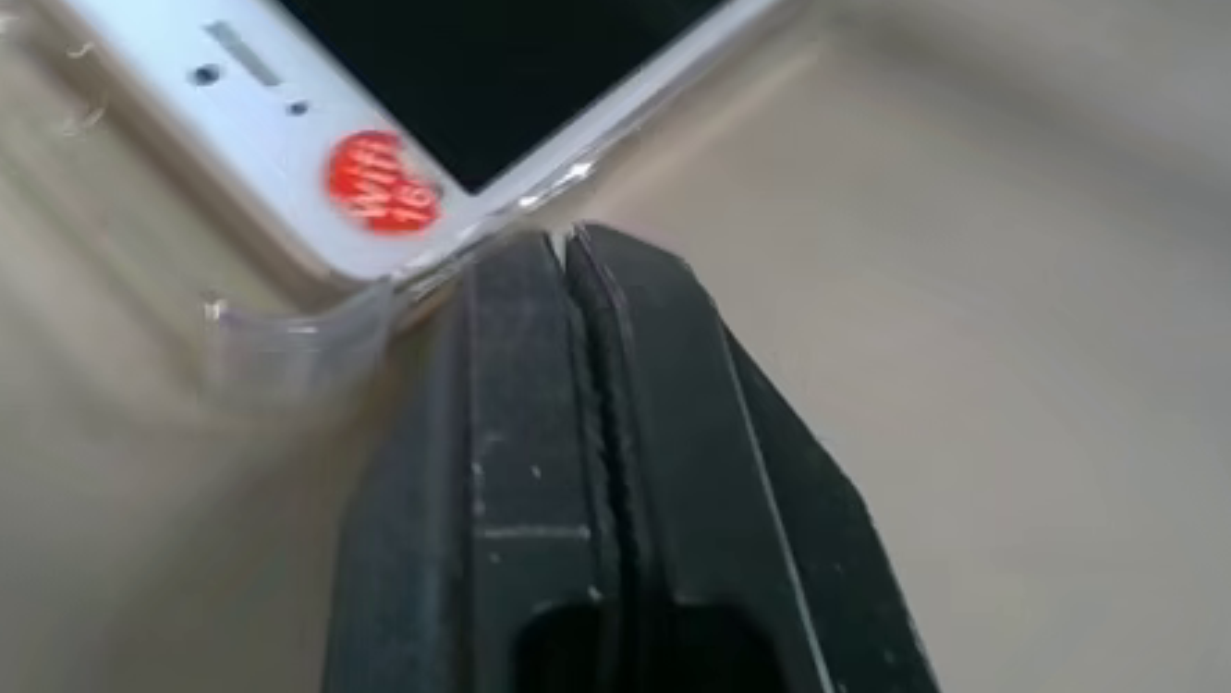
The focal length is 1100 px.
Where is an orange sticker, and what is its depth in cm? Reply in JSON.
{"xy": [372, 184], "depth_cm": 10.9}
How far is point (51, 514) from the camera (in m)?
0.084
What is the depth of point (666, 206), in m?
0.122
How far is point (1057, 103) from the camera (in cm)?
15.6
